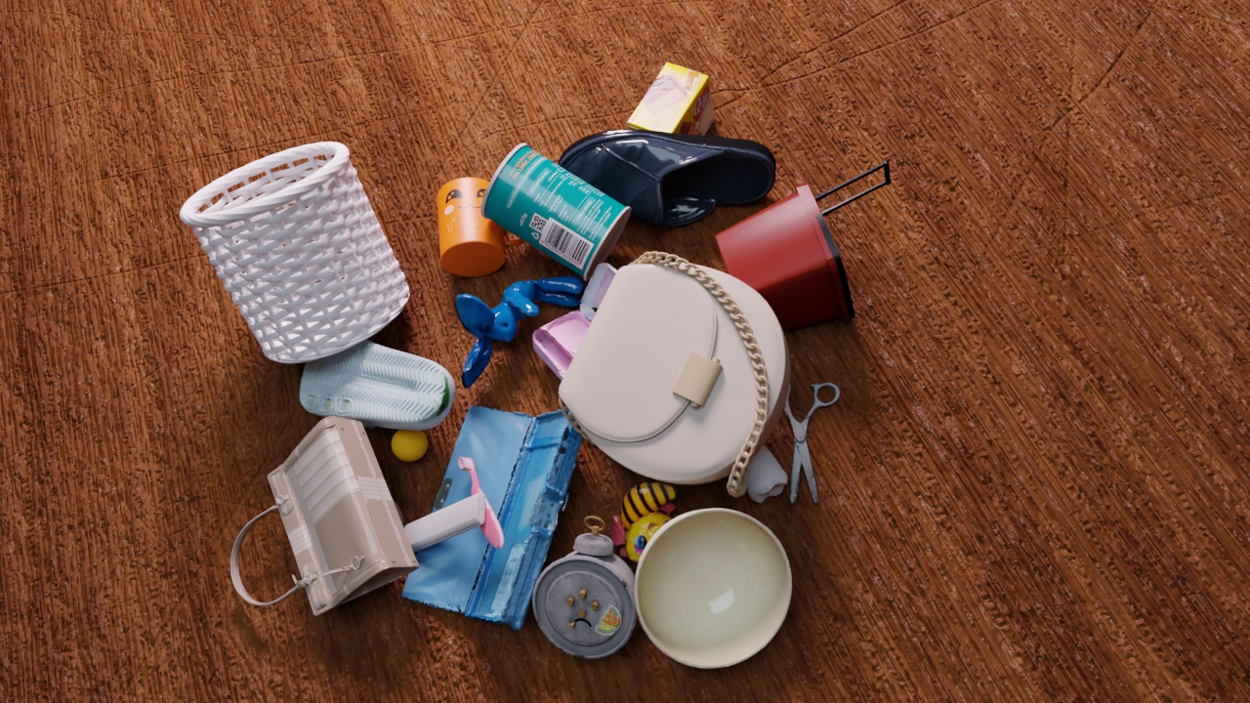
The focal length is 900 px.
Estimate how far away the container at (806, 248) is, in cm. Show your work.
Endpoints: (717, 234), (888, 184)
True size ≈ 19.2 cm
Size in the image = sqrt((888 - 717)^2 + (234 - 184)^2) = 178 px
Depth = focal length * true size / size in the image = 900 * 19.2 / 178 = 97.1 cm
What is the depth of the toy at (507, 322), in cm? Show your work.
Endpoints: (462, 374), (583, 284)
True size ≈ 17.4 cm
Size in the image = sqrt((583 - 462)^2 + (374 - 284)^2) = 151 px
Depth = focal length * true size / size in the image = 900 * 17.4 / 151 = 103.7 cm
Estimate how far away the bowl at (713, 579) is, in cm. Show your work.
Endpoints: (713, 508), (713, 668)
True size ≈ 15.5 cm
Size in the image = 668 - 508 = 160 px
Depth = focal length * true size / size in the image = 900 * 15.5 / 160 = 87.2 cm
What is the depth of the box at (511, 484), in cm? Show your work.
Endpoints: (551, 412), (476, 619)
True size ≈ 23.6 cm
Size in the image = sqrt((551 - 476)^2 + (619 - 412)^2) = 220 px
Depth = focal length * true size / size in the image = 900 * 23.6 / 220 = 96.5 cm
